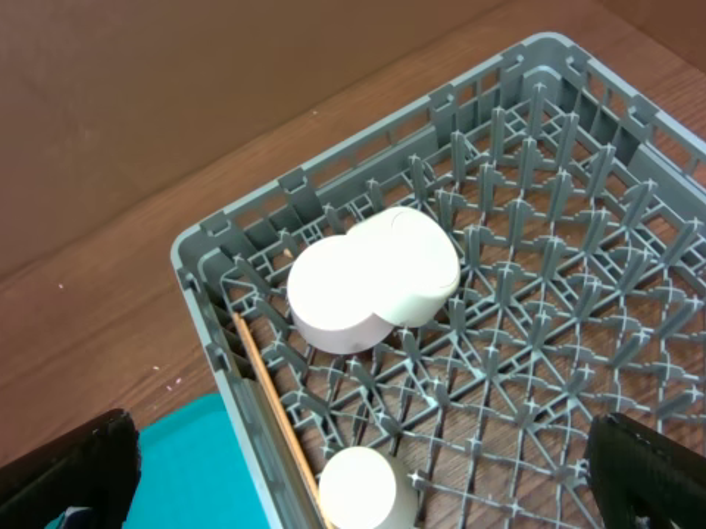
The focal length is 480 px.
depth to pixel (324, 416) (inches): 18.7
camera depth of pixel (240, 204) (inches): 20.1
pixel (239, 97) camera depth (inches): 25.0
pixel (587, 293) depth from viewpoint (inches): 17.3
